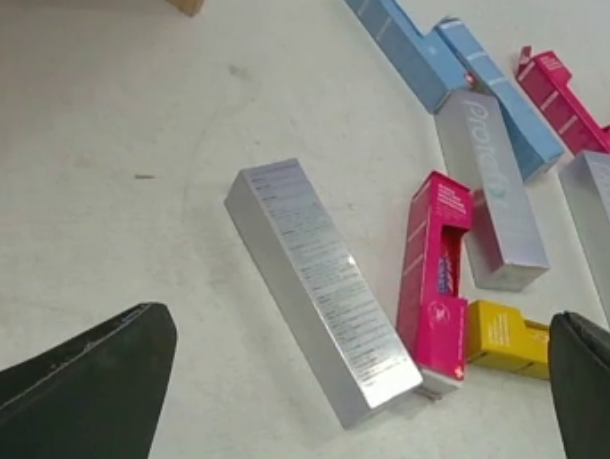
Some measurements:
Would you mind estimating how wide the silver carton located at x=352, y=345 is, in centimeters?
5.6
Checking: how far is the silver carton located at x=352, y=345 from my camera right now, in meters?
0.410
